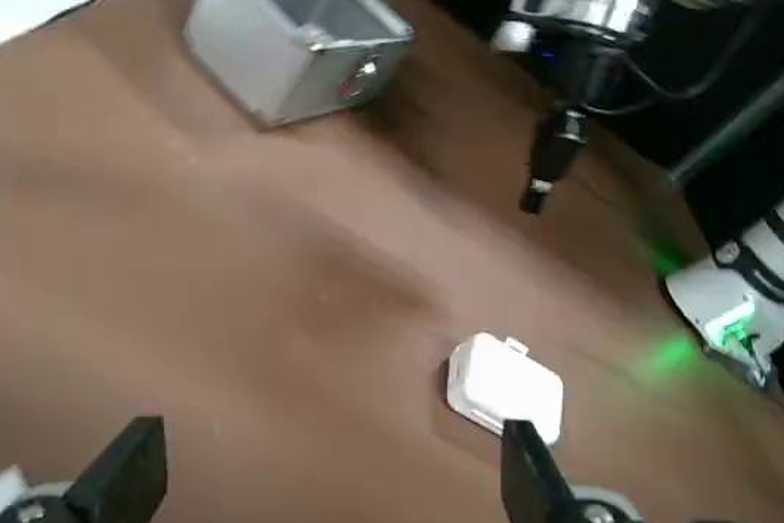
<question>Should the TCP slide left or right to align with the box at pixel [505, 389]?</question>
<answer>Right.</answer>
<question>If the hand keeps moving straight where it points, how far until the fingertips are level with the box? Round it.</question>
<answer>Approx. 35 centimeters.</answer>
